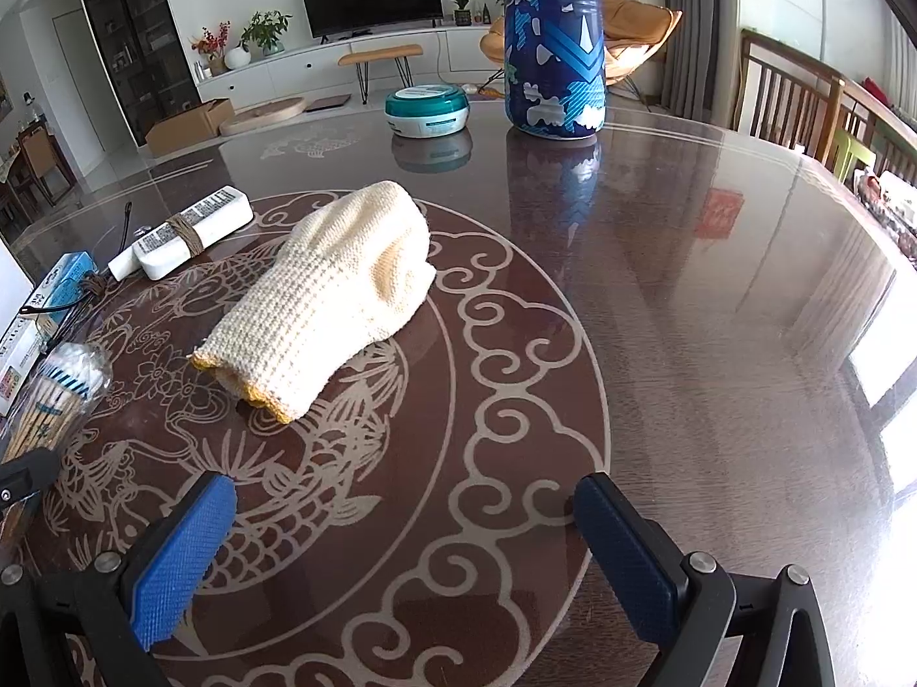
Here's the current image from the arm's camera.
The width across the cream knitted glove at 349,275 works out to 51 millimetres.
